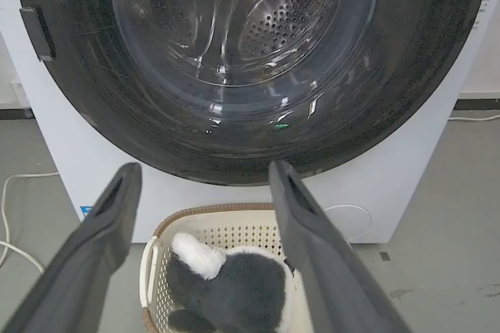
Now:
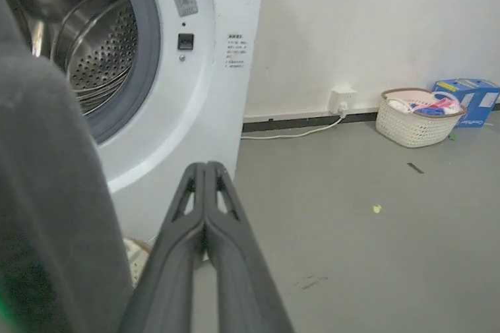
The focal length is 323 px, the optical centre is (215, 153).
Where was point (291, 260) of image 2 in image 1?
[472, 262]
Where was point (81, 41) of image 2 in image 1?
[257, 5]
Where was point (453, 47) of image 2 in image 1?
out of view
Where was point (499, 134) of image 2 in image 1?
out of view
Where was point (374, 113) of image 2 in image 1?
out of view
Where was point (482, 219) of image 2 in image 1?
out of view
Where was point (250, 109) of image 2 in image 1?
hidden
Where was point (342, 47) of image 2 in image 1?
out of view
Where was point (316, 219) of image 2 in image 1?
out of view
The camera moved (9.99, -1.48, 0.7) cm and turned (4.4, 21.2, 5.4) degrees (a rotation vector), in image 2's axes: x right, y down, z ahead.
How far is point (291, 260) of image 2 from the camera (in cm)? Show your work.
In image 1: (472, 262)
Lens distortion: too large to triangulate
Estimated depth ≈ 74.4 cm
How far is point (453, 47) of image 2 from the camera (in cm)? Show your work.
In image 1: out of view, so can't triangulate
Estimated depth ≈ 126.5 cm
